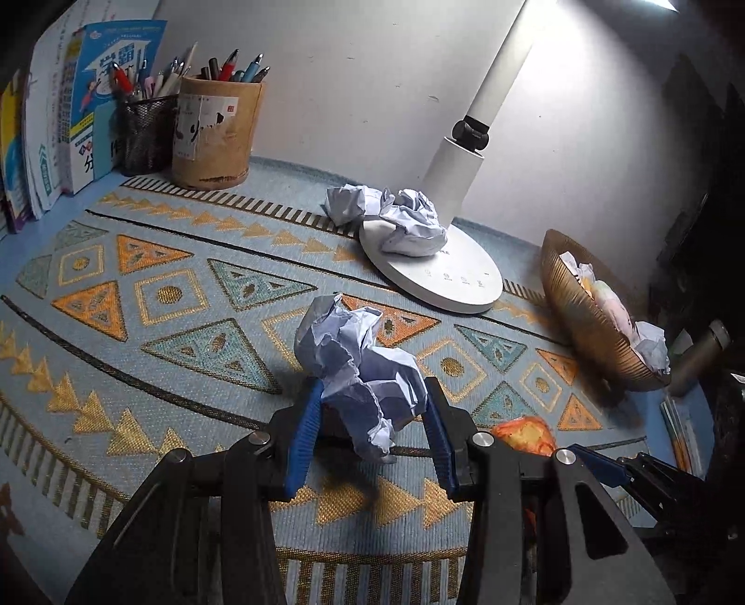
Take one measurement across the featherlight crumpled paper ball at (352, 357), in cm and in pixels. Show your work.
True span ≈ 6.7 cm
Endpoints: (313, 300), (401, 429)
Apparent span = sqrt((401 - 313)^2 + (429 - 300)^2) = 156 px
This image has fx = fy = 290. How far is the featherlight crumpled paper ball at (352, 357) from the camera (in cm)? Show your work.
Depth = focal length * true span / apparent span = 290 * 6.7 / 156 = 12.5 cm
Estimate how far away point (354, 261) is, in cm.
24.2
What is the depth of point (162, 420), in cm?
10.6
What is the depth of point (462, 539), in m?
0.11
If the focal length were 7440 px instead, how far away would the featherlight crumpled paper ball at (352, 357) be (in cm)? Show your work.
Depth = focal length * true span / apparent span = 7440 * 6.7 / 156 = 319.5 cm
